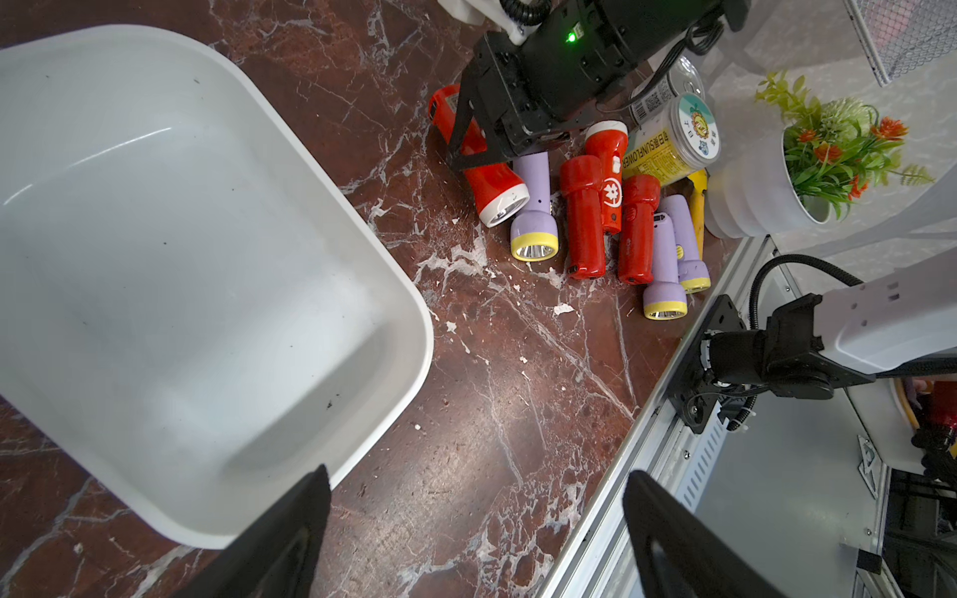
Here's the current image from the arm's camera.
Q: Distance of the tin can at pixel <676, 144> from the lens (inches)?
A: From the viewpoint of this photo, the tin can at pixel <676, 144> is 15.0 inches away.
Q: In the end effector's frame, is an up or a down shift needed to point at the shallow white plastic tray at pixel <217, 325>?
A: For pointing at the shallow white plastic tray at pixel <217, 325>, the required vertical shift in the gripper's frame is down.
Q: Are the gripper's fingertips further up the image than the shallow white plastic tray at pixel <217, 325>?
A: No.
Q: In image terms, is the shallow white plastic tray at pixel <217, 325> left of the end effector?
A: yes
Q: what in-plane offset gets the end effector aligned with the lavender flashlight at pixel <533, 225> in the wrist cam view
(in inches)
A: To aim the arm at the lavender flashlight at pixel <533, 225>, jog it 2.1 inches to the right and 0.1 inches up.
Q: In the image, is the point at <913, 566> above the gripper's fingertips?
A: No.
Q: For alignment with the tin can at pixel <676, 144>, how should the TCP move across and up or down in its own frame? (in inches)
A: The in-plane displacement from the gripper axis to the tin can at pixel <676, 144> amounts to 9.0 inches to the right and 2.4 inches up.
